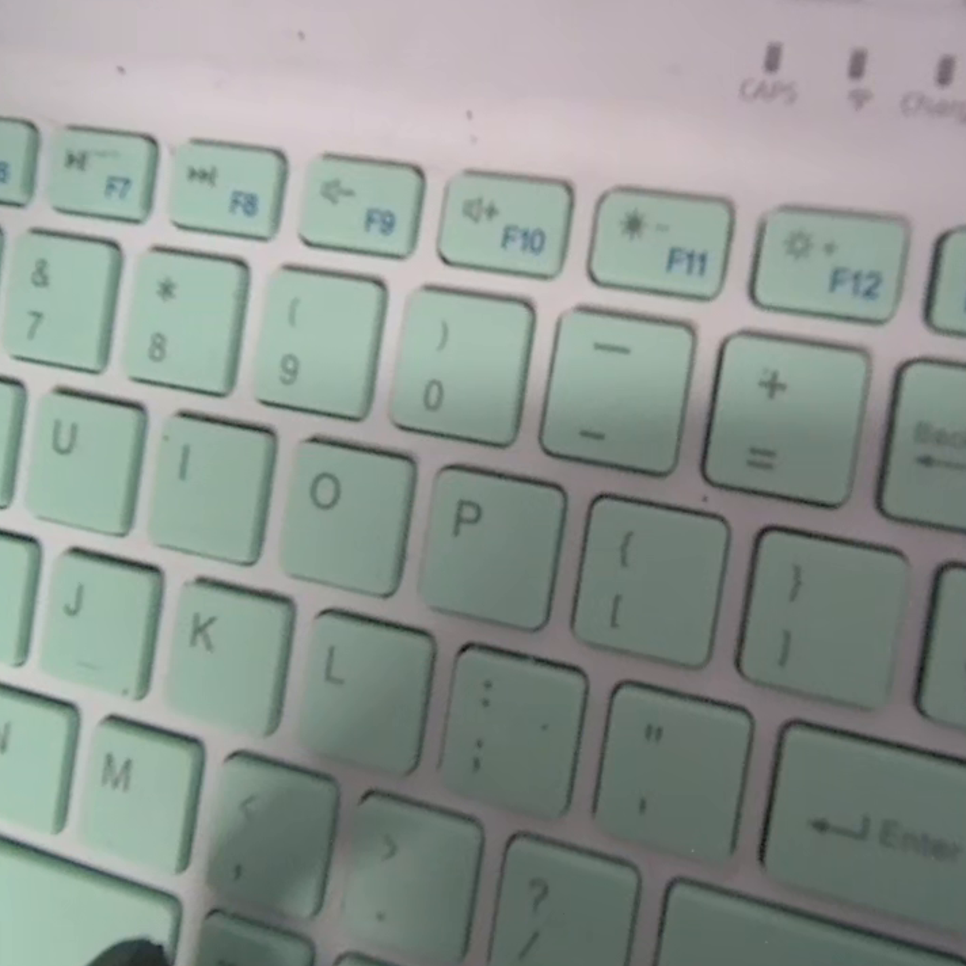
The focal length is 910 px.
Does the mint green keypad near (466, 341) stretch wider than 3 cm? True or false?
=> false
